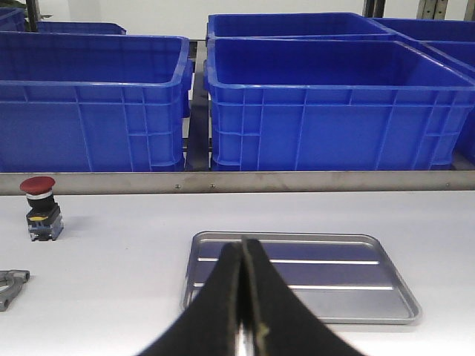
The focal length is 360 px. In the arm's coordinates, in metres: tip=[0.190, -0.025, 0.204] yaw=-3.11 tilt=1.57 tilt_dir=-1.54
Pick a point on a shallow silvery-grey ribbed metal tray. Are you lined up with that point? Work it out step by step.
Shallow silvery-grey ribbed metal tray: at (344, 276)
Spot straight below the gripper: below the image
Offset right in the image ≈ 0.122 m
Offset up in the image ≈ 0.249 m
Image right, in the arm's axes = (cos(yaw), sin(yaw)) = (cos(-3.11), sin(-3.11)) = (-1.000, -0.032)
Image up, in the arm's axes = (-sin(yaw), cos(yaw)) = (0.032, -1.000)
Move = offset right × image right + offset up × image up = 0.122 × (-1.000, -0.032) + 0.249 × (0.032, -1.000) = (-0.114, -0.253) m
Goal = tip + move = (0.190, -0.025) + (-0.114, -0.253) = (0.076, -0.278) m
Distance to move = √((-0.114)² + (-0.253)²) = 0.277 m
Lined up (within 0.02 m)? 0.277 ≥ 0.02, so no
